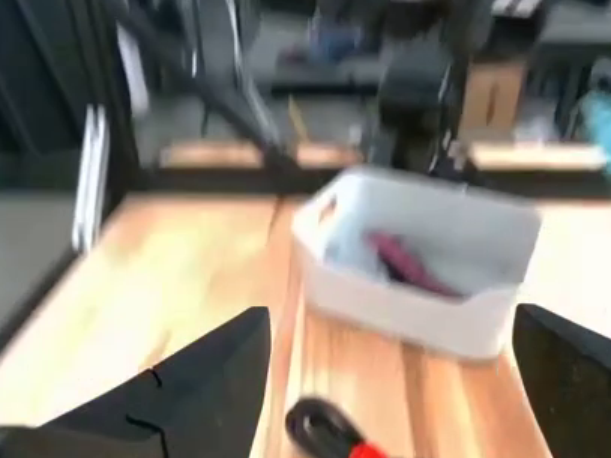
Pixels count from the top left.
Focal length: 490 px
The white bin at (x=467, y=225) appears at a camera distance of 46 centimetres.
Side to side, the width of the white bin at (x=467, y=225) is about 22 centimetres.
